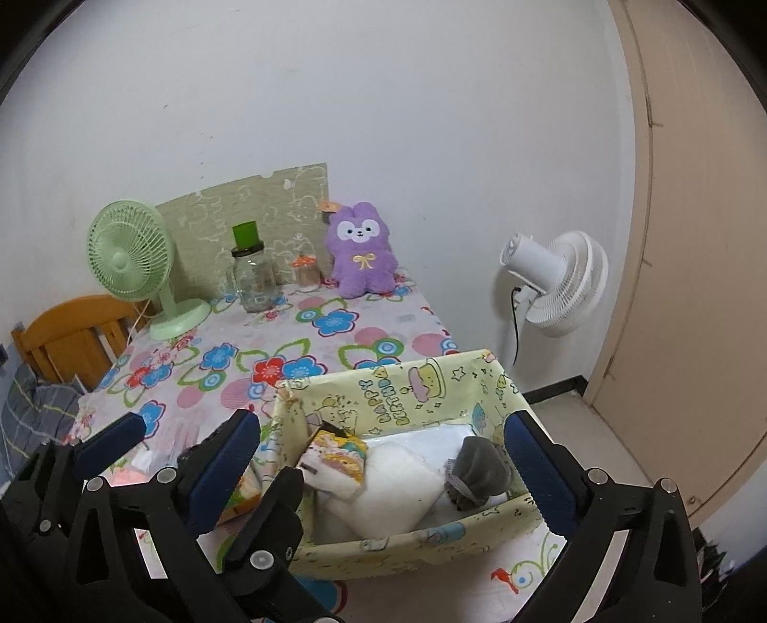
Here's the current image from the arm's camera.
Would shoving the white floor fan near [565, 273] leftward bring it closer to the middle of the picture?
yes
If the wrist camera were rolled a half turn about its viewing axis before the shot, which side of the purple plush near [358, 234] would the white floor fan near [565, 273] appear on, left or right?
left
